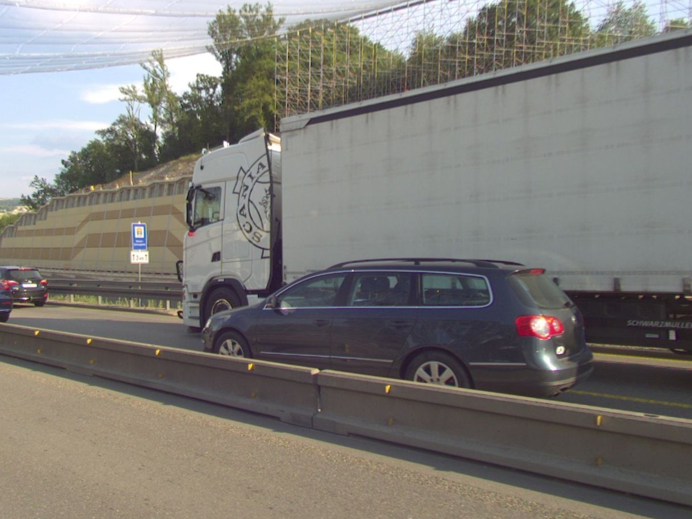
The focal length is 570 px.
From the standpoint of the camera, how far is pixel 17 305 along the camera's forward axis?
13.1 metres

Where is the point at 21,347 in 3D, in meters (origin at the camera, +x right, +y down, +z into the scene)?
(-5.13, 1.35, 8.35)

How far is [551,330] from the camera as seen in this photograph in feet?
16.5

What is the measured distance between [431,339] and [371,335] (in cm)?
67

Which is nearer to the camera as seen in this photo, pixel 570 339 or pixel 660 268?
pixel 570 339

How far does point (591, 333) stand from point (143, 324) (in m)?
11.5

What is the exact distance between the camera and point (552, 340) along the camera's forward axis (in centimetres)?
504

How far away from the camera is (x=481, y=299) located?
5.32m

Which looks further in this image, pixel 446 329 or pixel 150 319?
pixel 150 319

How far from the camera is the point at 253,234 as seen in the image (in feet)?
34.0

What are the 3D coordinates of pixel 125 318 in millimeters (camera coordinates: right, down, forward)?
(-6302, 1644, 15533)

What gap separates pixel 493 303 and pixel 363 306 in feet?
4.37

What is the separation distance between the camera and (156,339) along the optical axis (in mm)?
10969

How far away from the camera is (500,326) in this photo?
5230 mm

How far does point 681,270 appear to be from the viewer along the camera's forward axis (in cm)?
693

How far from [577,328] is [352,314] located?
6.81 ft

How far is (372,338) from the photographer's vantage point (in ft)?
19.3

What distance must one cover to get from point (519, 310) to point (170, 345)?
697 cm

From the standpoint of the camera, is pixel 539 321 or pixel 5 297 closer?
pixel 539 321

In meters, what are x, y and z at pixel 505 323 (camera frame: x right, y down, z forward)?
(1.37, 0.54, 5.22)

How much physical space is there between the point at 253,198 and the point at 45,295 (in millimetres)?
12676

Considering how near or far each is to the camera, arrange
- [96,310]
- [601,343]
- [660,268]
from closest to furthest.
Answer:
[601,343] < [660,268] < [96,310]

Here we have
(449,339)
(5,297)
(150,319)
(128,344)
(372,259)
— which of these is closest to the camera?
(449,339)
